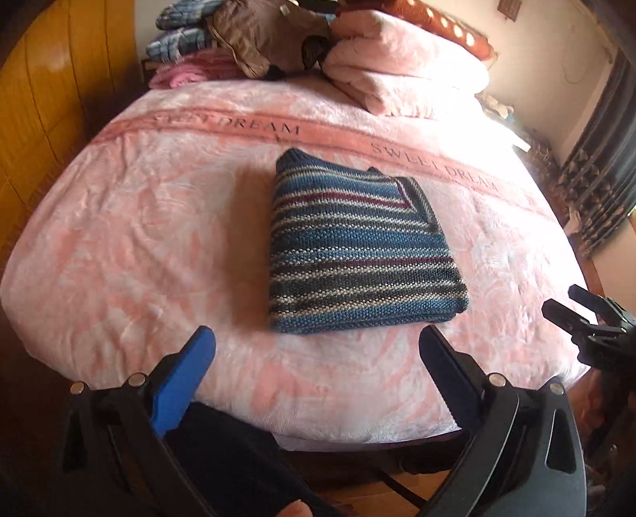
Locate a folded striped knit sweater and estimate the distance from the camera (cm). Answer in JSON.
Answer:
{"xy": [356, 253], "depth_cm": 30.7}

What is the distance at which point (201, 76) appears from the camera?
68.4 centimetres

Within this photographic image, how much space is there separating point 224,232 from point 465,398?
1.192 ft

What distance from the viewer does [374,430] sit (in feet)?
0.823

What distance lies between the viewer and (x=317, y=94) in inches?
27.46

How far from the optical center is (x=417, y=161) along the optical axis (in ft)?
1.869

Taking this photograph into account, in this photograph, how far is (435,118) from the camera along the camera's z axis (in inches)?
29.88

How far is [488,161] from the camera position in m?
0.706

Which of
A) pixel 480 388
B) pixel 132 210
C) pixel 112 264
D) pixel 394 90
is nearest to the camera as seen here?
pixel 480 388

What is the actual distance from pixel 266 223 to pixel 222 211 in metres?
0.079

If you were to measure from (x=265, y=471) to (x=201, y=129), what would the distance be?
655 mm

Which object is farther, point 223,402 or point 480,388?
point 223,402

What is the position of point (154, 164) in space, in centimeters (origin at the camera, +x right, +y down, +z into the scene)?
(-34.6, -20.0, 41.4)

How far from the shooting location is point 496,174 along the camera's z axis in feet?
2.186

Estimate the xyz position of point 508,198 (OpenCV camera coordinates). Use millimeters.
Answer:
(606, -192, 602)

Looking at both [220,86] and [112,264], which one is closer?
[112,264]

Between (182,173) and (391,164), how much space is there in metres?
0.454

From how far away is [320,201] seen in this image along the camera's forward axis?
0.338 meters

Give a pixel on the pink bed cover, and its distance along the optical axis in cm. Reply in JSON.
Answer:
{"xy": [133, 237], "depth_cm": 32.3}
